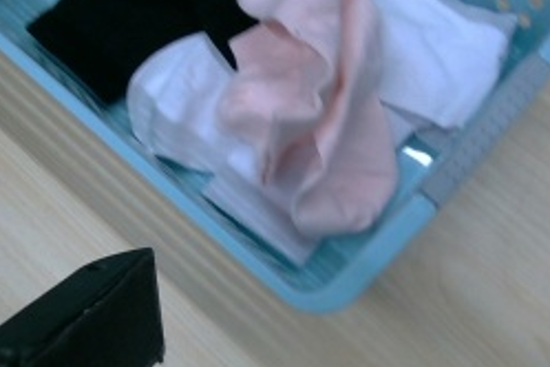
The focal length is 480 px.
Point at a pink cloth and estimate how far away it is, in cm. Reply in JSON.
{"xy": [321, 93], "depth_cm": 23.8}
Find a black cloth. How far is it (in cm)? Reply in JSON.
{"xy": [129, 9], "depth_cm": 28.0}
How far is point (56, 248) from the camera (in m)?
0.267
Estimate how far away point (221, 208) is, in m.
0.264
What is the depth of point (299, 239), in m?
0.256
